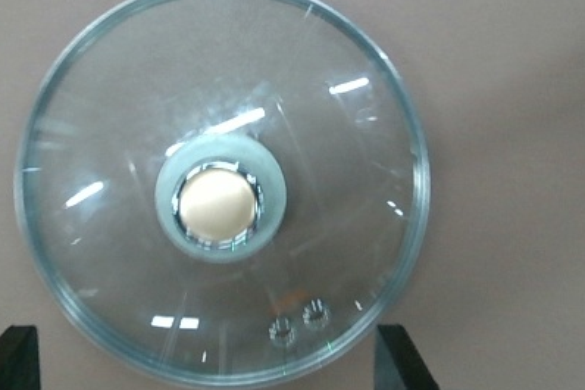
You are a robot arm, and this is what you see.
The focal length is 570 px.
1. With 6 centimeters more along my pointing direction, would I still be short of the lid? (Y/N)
Y.
